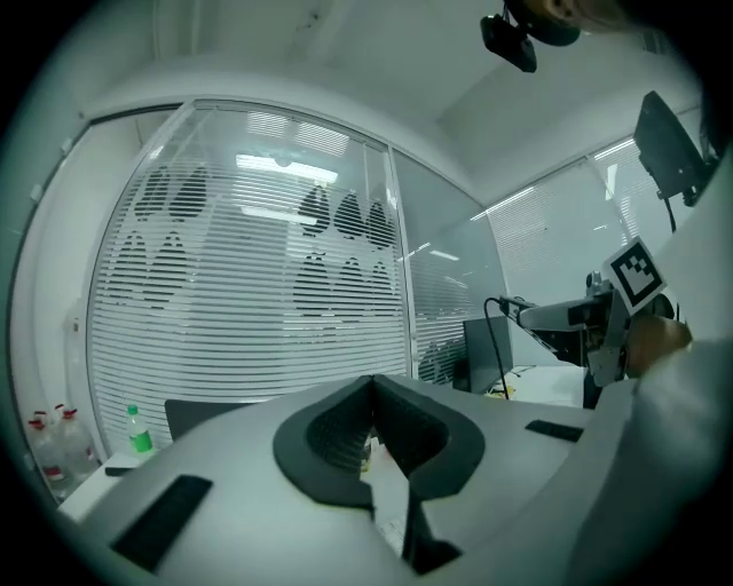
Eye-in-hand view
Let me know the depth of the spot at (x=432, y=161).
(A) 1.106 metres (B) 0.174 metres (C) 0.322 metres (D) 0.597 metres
(A)

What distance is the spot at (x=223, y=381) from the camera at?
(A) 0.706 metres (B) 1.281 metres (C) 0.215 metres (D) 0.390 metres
(D)

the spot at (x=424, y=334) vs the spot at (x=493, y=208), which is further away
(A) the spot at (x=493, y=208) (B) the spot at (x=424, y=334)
(A)

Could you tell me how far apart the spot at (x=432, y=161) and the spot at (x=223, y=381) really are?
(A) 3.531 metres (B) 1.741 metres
(B)

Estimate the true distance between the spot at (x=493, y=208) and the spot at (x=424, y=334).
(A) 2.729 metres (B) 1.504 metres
(B)

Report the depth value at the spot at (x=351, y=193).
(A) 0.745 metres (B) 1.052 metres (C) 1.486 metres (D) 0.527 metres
(A)

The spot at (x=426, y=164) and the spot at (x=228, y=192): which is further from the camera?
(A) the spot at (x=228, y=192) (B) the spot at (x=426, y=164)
(B)

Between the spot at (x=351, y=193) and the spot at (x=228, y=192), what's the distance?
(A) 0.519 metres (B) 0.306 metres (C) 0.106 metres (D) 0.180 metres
(A)

